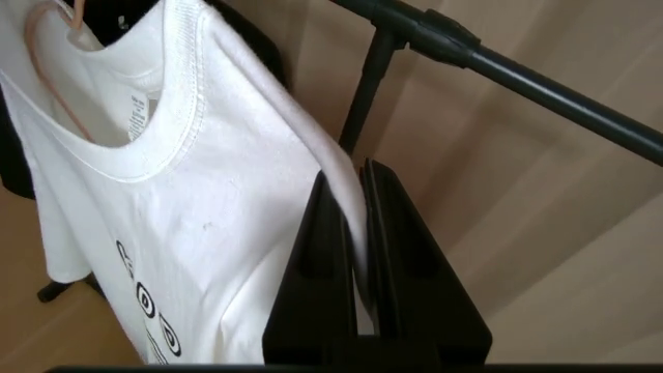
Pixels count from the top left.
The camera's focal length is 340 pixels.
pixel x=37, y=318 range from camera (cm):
104.2
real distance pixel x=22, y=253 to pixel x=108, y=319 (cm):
40.3
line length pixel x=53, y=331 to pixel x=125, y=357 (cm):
25.3
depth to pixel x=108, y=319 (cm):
109.0
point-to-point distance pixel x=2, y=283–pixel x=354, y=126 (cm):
137.8
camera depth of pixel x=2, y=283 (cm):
107.8
